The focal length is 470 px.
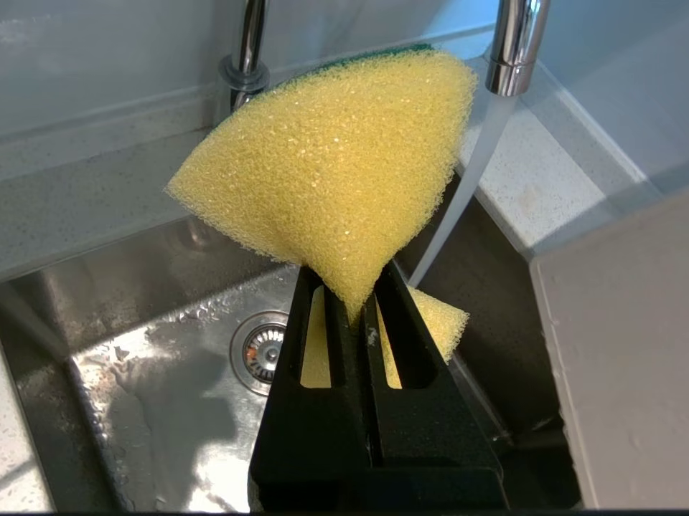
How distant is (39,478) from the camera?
0.984 feet

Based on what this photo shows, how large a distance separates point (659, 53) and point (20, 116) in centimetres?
58.9

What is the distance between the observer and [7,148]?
377mm

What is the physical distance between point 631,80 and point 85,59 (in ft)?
1.71

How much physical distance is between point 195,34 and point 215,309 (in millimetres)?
305

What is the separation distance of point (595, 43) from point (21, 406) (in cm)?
63.6

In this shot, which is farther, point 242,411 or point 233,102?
point 242,411

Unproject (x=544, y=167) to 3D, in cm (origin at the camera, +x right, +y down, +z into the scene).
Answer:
(22.4, -10.2, 54.1)

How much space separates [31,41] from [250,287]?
1.128 ft

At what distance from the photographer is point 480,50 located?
598mm

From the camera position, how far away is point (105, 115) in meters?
0.41

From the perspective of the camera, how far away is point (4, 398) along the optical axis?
315 millimetres

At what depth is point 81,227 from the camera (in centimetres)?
38.7

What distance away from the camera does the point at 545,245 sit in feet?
1.61

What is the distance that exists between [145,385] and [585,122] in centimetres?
57.4

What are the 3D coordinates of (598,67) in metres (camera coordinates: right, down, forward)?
(0.271, -0.204, 0.519)

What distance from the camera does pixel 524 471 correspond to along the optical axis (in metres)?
0.54

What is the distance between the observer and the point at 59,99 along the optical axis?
37.4 centimetres

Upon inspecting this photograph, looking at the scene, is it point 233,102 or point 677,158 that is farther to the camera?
point 677,158

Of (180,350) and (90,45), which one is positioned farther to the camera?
(180,350)

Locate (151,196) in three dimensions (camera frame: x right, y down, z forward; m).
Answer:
(-0.180, -0.057, 0.419)
